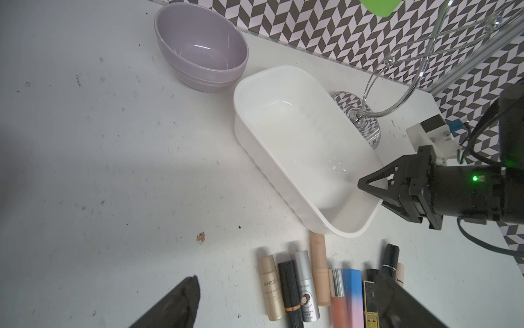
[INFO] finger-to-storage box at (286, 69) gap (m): 0.302
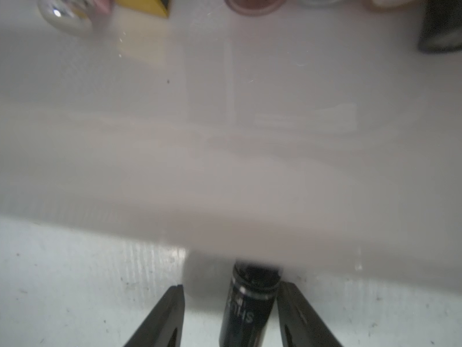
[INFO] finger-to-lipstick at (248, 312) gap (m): 0.013
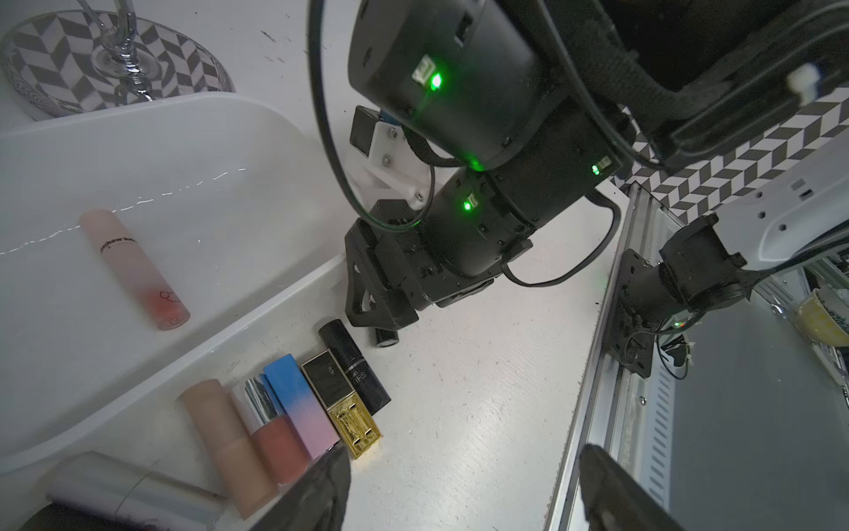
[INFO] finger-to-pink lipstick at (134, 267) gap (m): 0.263
